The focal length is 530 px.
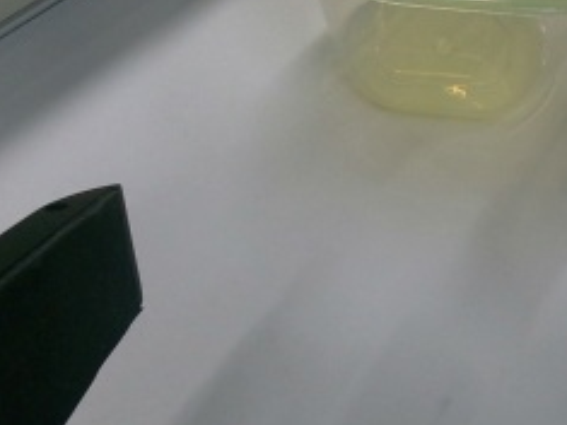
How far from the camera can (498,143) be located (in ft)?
0.512

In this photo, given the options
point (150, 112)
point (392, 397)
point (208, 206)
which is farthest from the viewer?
point (150, 112)

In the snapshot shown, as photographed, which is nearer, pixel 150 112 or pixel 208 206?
pixel 208 206

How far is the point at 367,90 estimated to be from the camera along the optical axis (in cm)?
17.3

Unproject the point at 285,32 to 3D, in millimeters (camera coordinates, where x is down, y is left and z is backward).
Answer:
(-65, -1, -192)

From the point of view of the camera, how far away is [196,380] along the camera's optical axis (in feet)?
0.425

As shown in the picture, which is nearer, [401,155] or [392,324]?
[392,324]

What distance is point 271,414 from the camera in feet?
0.404

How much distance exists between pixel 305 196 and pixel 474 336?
0.061m

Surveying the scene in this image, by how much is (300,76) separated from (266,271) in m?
0.073

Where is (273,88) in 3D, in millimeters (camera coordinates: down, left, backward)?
(-42, 3, -178)

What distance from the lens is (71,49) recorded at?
0.197 metres

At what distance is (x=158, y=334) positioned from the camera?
137mm

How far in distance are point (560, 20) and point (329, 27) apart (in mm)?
85

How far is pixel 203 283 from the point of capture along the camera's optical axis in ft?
0.470

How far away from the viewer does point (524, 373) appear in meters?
0.119

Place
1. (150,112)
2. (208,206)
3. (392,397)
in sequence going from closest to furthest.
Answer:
(392,397)
(208,206)
(150,112)

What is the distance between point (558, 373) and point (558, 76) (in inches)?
4.02

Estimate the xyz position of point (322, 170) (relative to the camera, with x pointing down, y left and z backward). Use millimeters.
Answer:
(-13, -12, -158)

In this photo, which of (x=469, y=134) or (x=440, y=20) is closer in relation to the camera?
(x=469, y=134)

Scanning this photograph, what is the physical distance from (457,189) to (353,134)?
1.46 inches

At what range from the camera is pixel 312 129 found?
167mm
